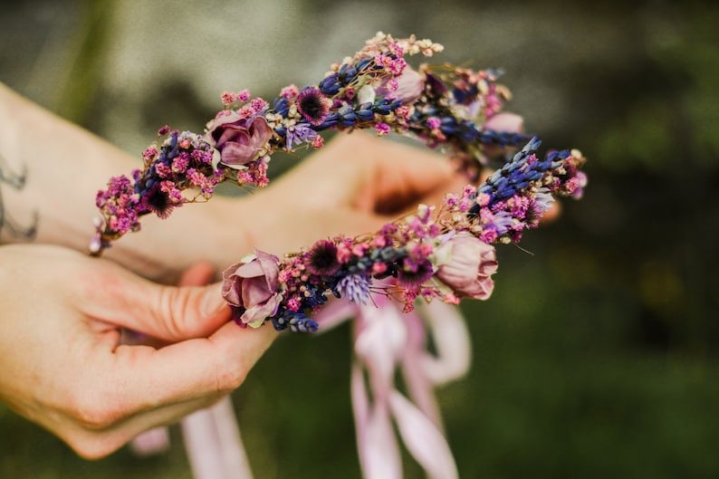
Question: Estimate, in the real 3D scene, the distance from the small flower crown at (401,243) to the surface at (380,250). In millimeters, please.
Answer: I get 9 mm.

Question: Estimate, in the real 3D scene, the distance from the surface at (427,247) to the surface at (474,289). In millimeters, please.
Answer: I get 29 mm.

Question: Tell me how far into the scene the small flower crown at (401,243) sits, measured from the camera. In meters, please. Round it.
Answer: It's 0.41 m away.

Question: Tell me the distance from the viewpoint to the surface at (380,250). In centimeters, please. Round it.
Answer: 41 cm or so.

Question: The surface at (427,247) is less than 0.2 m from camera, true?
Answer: no

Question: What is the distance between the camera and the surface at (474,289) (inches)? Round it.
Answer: It's roughly 16 in from the lens.

